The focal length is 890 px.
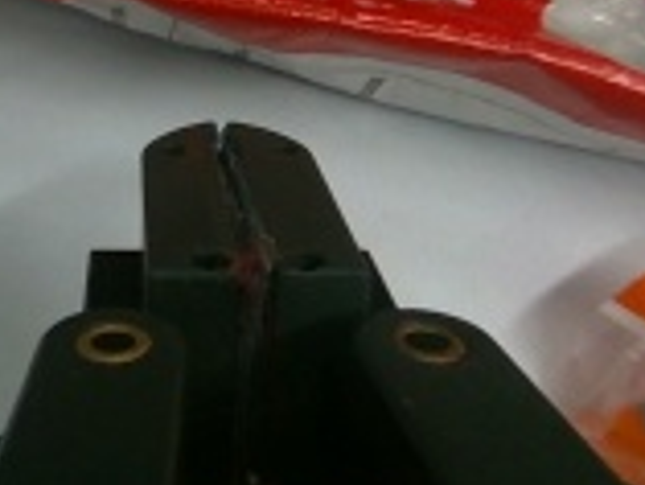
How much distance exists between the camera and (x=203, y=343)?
79mm

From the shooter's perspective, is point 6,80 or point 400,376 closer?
point 400,376

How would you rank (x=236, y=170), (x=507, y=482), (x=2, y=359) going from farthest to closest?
1. (x=2, y=359)
2. (x=236, y=170)
3. (x=507, y=482)

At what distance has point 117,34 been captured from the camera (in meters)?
0.15

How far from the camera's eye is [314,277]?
7.8cm

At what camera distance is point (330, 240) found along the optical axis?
0.08 meters

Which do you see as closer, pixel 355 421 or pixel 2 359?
pixel 355 421

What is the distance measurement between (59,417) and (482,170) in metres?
0.11

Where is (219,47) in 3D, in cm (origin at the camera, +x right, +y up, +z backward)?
(-1.6, 3.1, -14.0)

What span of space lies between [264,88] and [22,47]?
4.2 centimetres

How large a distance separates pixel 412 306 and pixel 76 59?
6.7 cm

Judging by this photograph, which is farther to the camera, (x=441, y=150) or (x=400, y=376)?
(x=441, y=150)

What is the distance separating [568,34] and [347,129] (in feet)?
0.12

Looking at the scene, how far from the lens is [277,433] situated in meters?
0.08

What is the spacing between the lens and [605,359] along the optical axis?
145 millimetres

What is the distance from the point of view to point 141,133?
0.466ft

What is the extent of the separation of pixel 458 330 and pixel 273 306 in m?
0.01

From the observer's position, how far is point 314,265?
8.0 cm

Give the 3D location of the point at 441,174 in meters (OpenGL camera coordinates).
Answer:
(0.019, 0.012, -0.157)

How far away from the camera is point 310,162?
97 mm

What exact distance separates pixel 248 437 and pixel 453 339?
2.0 centimetres

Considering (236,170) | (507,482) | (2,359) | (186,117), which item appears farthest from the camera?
(186,117)

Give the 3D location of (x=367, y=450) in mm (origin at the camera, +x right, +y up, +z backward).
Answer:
(3, -16, -73)
